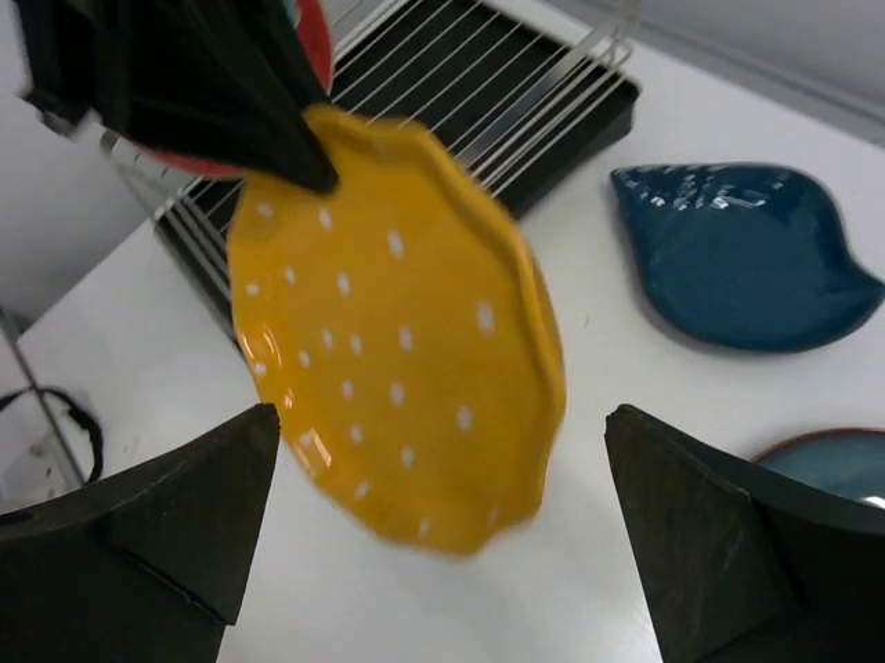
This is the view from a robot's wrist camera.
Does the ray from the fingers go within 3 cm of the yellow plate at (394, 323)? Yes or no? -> no
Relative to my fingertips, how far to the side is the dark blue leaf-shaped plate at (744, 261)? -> right: 22.8 cm
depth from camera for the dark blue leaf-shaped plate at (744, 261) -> 41.2 cm
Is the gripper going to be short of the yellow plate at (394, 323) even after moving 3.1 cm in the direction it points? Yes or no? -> yes
